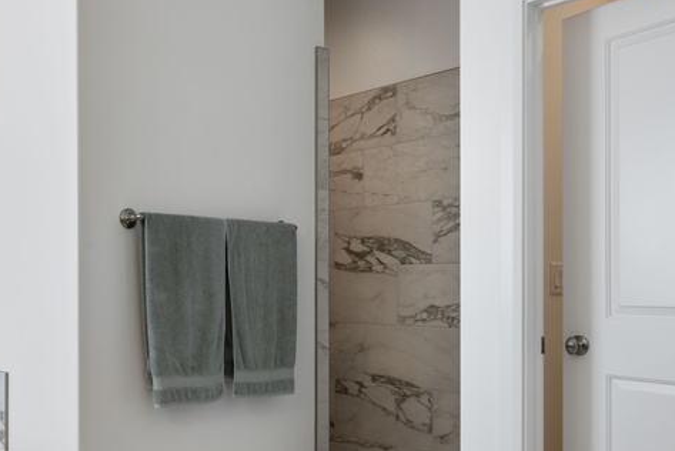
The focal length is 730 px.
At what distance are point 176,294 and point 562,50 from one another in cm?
139

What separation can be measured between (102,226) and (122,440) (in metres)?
0.68

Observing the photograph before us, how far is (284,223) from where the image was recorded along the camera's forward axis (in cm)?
274

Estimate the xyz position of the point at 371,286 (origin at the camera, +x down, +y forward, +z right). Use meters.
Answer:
(0.30, 3.66, 0.15)

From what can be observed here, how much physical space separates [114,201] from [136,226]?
108 millimetres

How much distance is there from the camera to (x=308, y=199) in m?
2.92

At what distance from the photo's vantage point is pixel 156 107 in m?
2.38

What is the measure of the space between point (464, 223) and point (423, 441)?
1375mm

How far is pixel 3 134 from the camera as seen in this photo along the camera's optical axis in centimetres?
251

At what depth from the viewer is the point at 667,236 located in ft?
7.21

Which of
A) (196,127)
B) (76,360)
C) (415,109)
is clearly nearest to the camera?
(76,360)

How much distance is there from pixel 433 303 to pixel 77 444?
6.01ft

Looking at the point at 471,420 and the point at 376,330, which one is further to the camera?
the point at 376,330

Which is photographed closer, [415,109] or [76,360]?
[76,360]

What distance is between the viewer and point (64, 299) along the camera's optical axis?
215cm

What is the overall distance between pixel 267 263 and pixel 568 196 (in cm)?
97

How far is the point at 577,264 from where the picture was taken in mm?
2371

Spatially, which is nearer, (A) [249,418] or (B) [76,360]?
(B) [76,360]

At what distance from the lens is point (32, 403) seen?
2.27 m

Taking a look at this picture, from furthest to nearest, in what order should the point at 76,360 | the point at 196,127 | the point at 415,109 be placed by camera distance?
the point at 415,109
the point at 196,127
the point at 76,360

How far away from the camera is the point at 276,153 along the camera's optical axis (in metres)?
2.79

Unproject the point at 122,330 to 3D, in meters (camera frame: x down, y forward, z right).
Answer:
(0.33, 2.22, -0.68)

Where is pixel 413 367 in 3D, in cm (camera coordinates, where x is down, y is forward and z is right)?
(66, 346, 33)
